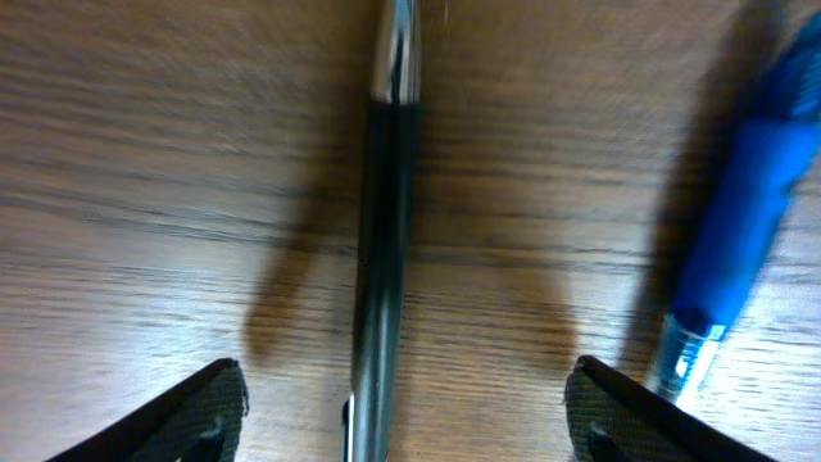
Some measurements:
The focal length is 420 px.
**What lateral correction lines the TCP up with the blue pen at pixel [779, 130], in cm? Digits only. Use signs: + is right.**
6.1

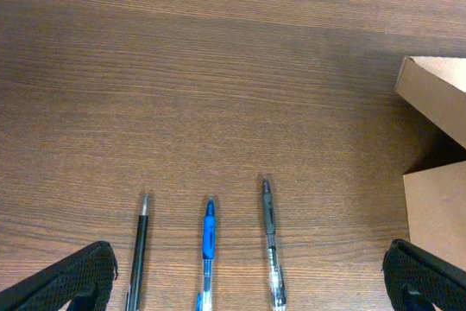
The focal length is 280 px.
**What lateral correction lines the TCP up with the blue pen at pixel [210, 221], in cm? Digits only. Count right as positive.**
-4.3

